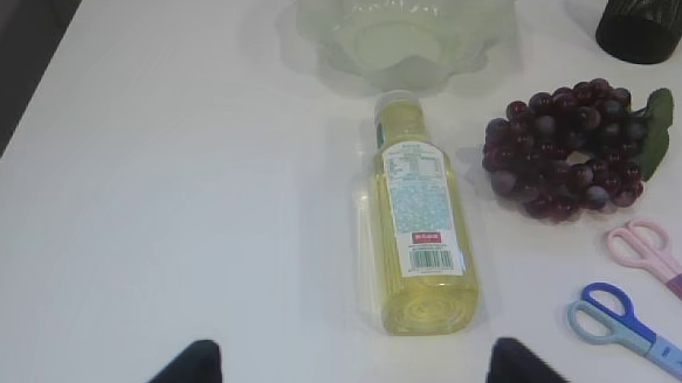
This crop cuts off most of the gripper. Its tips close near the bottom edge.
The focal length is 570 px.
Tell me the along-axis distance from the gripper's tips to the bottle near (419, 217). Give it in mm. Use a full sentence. To be level with the bottle near (419, 217), the gripper must still advance 248 millimeters.
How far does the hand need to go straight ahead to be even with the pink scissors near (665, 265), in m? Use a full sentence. The gripper's remaining advance to be level with the pink scissors near (665, 265) is 0.284 meters.
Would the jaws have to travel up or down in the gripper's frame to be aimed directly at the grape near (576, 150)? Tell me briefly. The gripper should go down.
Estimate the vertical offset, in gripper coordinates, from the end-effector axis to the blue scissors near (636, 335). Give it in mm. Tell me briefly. It's 131 millimeters down.
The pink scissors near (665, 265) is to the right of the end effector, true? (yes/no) Yes
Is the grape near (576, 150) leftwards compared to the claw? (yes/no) No
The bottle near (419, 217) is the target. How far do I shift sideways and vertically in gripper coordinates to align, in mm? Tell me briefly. Move 45 millimeters right and 55 millimeters down.
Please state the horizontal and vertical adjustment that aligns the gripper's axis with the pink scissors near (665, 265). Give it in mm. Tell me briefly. Shift 230 millimeters right and 105 millimeters down.
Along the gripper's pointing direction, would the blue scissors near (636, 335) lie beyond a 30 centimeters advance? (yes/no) No
